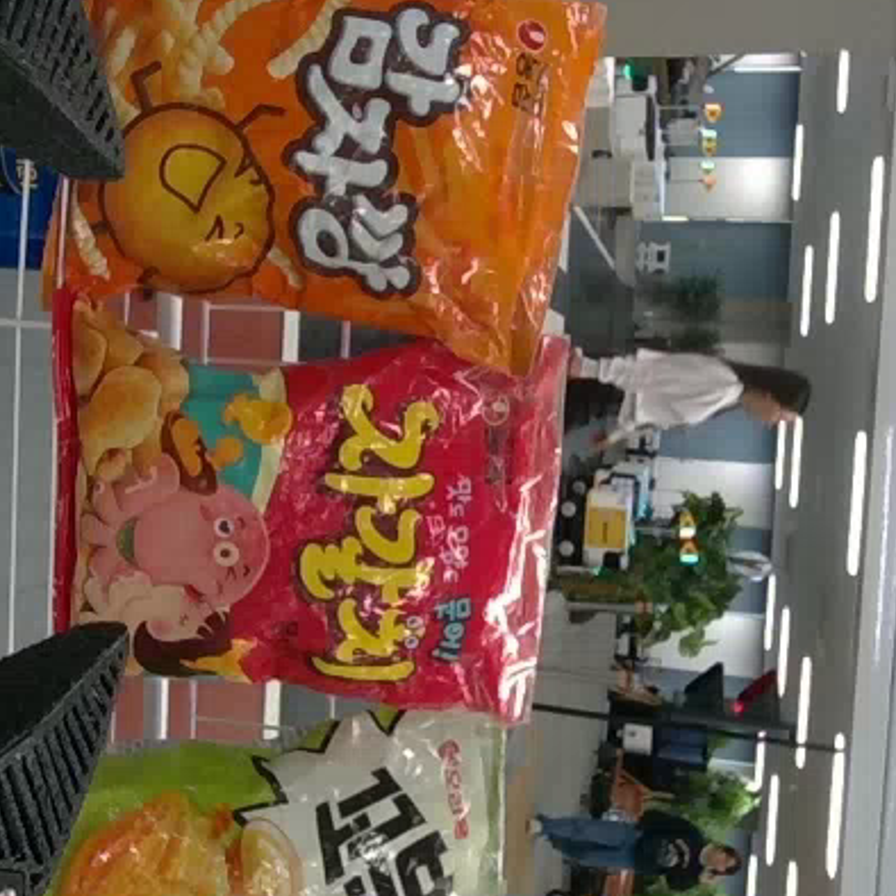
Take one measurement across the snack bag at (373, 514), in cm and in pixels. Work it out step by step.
True span ≈ 20.9 cm
Endpoints: (61, 484), (550, 531)
Apparent span = √((550 - 61)² + (531 - 484)²) = 491 px
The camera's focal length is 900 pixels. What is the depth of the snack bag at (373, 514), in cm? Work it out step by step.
Depth = focal length × true span / apparent span = 900 × 20.9 / 491 = 38.3 cm
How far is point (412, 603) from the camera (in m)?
0.371
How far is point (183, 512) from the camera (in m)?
0.358
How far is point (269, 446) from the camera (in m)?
0.358
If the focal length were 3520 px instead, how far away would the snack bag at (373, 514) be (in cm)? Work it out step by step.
Depth = focal length × true span / apparent span = 3520 × 20.9 / 491 = 149.8 cm
